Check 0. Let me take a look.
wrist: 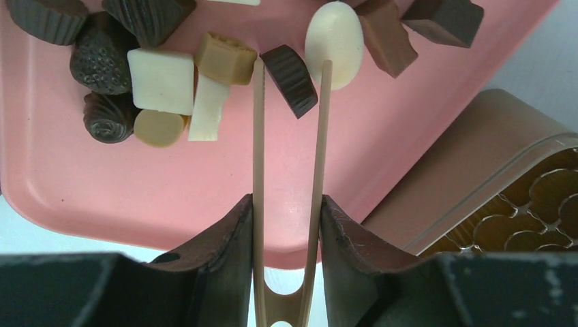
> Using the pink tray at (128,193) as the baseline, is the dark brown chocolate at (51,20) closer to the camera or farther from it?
Closer
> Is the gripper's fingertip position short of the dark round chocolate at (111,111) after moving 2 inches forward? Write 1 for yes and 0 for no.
0
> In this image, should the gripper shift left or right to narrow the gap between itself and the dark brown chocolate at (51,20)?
Left
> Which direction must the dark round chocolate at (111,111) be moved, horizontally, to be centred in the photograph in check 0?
Right
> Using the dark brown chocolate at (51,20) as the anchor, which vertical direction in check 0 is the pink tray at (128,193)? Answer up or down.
Down
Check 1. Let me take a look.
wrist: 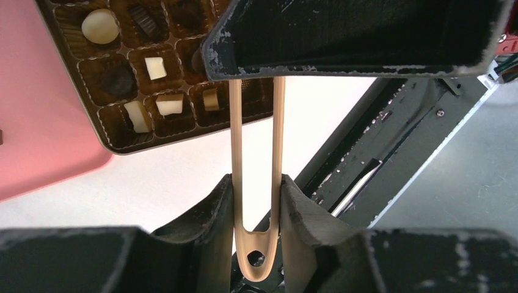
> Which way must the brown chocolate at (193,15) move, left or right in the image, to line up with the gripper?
Right
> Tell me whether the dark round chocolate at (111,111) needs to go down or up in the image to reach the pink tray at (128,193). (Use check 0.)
Down
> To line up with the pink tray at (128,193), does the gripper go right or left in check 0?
Left
